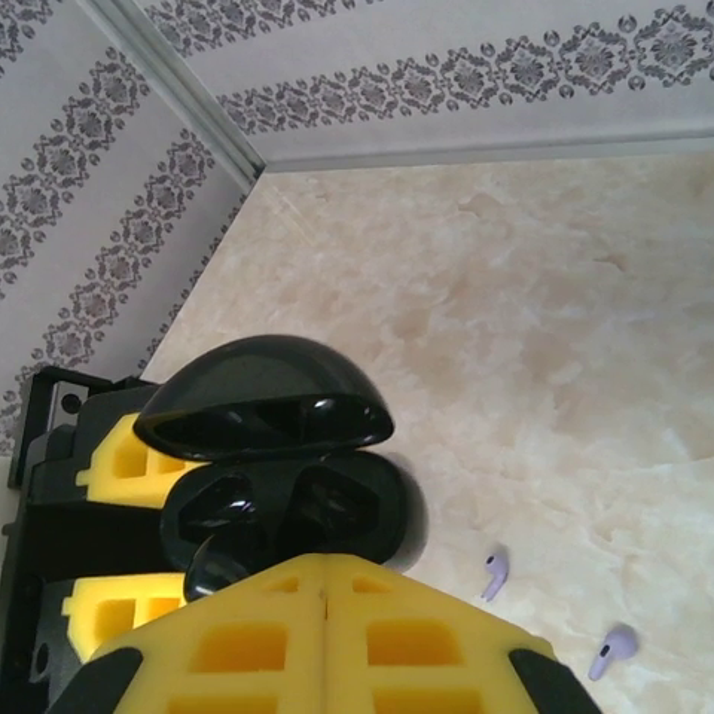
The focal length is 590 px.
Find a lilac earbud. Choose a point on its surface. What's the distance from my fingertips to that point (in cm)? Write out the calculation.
Where the fingertips would meet: pixel (328, 584), depth ≈ 9.3 cm
Lilac earbud: pixel (619, 646), depth ≈ 34.0 cm
Ahead = object depth − fingertip depth = 34.0 − 9.3 = 24.7 cm
Right of the fingertips ≈ 17.3 cm
Down from the fingertips ≈ 13.1 cm
Straight-line distance = √(ahead² + right² + down²) = √(24.7² + 17.3² + 13.1²) = 32.9 cm
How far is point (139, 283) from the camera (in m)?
0.801
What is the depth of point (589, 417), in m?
0.421
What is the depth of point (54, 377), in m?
0.168
